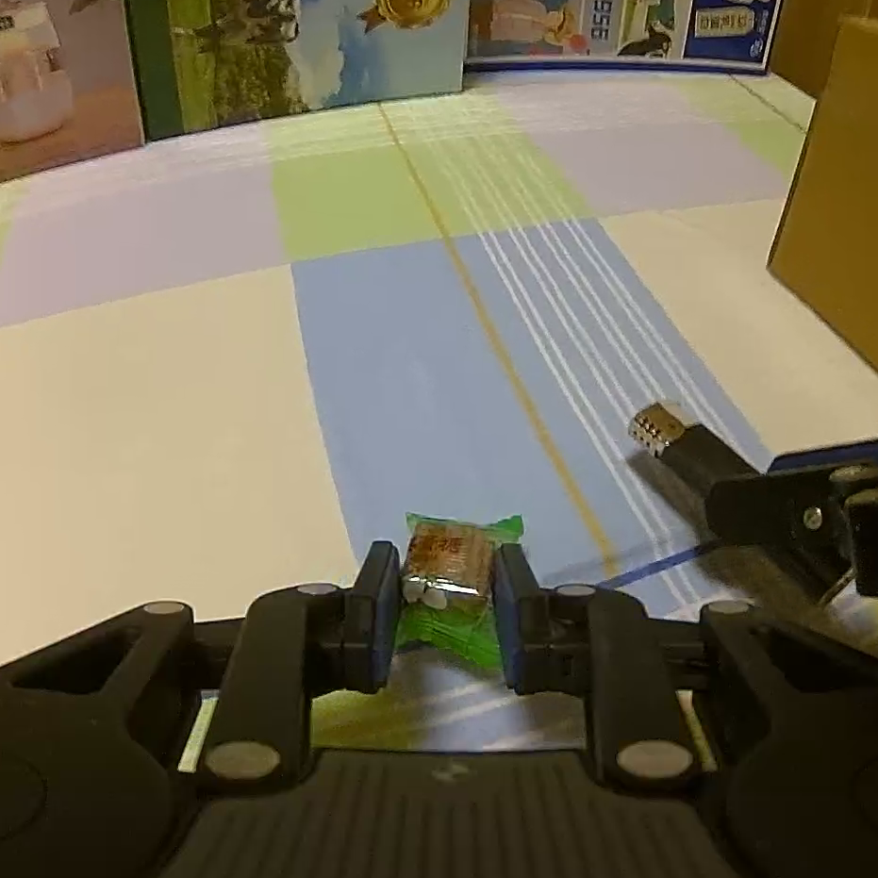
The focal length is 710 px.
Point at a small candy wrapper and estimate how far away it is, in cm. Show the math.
Position in the image: (449, 557)
Opposite edges: (452, 652), (465, 522)
Apparent size = √((465 − 452)² + (652 − 522)²) = 131 px
Physical size ≈ 3.1 cm
Depth = focal length × physical size ÷ apparent size = 710 × 3.1 ÷ 131 = 16.8 cm
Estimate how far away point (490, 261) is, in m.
0.30
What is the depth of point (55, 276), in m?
0.28
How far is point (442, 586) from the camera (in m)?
0.15
